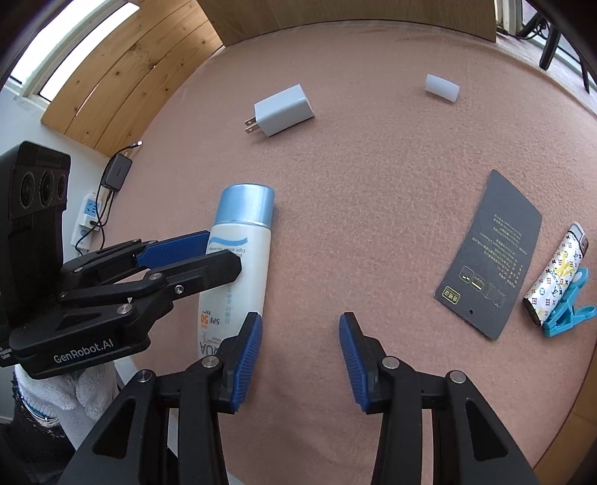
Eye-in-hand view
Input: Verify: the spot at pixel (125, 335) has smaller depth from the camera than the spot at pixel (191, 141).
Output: yes
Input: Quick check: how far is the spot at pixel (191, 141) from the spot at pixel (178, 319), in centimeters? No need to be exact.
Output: 22
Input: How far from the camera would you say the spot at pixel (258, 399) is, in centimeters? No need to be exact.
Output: 14
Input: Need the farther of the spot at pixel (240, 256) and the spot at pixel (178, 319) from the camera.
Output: spot at pixel (178, 319)
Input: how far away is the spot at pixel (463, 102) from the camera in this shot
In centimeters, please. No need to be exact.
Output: 12
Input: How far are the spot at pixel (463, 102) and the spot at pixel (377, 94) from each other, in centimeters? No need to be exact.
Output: 8
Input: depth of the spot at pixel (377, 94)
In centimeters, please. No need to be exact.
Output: 15
